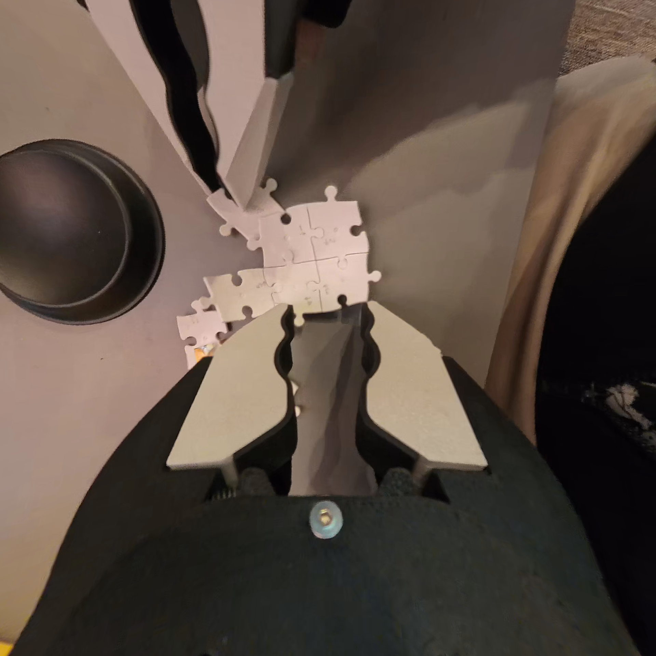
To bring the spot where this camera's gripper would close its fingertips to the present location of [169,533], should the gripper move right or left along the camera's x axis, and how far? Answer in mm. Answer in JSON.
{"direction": "left", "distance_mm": 27}

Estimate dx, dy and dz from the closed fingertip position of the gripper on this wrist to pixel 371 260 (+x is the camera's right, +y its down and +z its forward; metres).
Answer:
(0.023, -0.027, 0.008)

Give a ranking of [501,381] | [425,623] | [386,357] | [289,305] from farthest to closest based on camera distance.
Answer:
[501,381] > [289,305] > [386,357] > [425,623]

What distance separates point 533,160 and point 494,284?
2.68 inches

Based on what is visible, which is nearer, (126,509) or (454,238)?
(126,509)

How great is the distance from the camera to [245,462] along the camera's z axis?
6.4 centimetres

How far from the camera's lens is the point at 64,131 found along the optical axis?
0.136 metres

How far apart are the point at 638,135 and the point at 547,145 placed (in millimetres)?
41

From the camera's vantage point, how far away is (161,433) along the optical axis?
2.68 inches

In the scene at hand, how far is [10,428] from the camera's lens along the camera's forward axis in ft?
0.497

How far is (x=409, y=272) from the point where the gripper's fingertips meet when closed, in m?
0.051

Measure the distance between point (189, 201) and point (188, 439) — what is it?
0.414 ft

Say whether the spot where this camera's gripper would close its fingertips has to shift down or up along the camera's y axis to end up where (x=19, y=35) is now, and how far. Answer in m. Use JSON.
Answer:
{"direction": "up", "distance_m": 0.128}

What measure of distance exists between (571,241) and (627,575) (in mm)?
161

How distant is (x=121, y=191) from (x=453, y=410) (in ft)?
0.555

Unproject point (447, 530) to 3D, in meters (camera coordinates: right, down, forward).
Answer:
(0.021, 0.035, 0.047)

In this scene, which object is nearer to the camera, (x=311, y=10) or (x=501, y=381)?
(x=311, y=10)

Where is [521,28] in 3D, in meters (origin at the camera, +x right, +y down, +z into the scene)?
(0.099, -0.153, 0.141)

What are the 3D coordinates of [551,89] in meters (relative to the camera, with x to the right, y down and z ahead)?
(0.118, -0.125, 0.145)

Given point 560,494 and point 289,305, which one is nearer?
point 560,494

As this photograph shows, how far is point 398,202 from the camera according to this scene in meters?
0.148

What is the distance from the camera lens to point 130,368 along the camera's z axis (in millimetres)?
151

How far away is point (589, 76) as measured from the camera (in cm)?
16.8

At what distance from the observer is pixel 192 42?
0.104 meters

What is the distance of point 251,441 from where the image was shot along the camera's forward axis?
0.066 m

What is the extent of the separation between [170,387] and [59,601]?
0.120m

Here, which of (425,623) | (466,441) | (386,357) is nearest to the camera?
(425,623)
